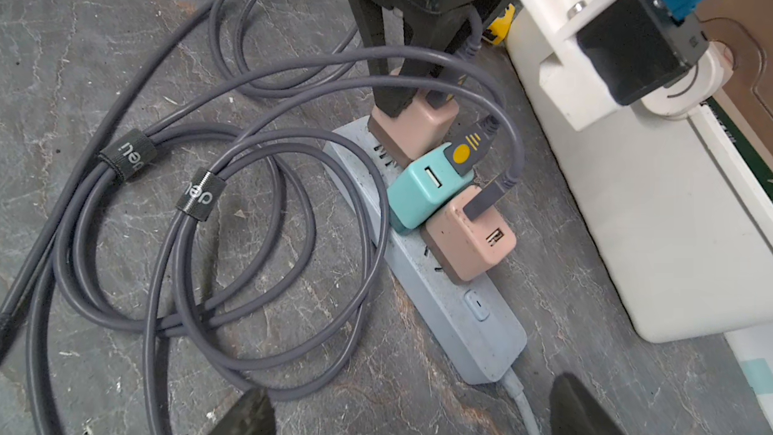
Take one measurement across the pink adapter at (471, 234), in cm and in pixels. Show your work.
Physical size ≈ 4.5 cm
Endpoints: (438, 260), (499, 213)
Size in the image = √((499 − 438)² + (260 − 213)²) = 77 px
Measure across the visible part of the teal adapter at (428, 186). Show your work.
Physical size ≈ 2.7 cm
Endpoints: (410, 164), (443, 203)
Size in the image = √((443 − 410)² + (203 − 164)²) = 51 px
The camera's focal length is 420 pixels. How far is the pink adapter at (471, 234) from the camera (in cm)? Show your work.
Depth = focal length × physical size / size in the image = 420 × 4.5 / 77 = 24.5 cm
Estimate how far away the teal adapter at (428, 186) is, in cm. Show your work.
Depth = focal length × physical size / size in the image = 420 × 2.7 / 51 = 22.2 cm
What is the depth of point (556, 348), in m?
0.31
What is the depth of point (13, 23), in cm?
23.9
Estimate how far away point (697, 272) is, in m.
0.29
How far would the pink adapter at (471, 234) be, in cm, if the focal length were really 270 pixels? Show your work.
Depth = focal length × physical size / size in the image = 270 × 4.5 / 77 = 15.8 cm
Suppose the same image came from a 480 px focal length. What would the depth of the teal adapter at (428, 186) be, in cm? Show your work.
Depth = focal length × physical size / size in the image = 480 × 2.7 / 51 = 25.4 cm
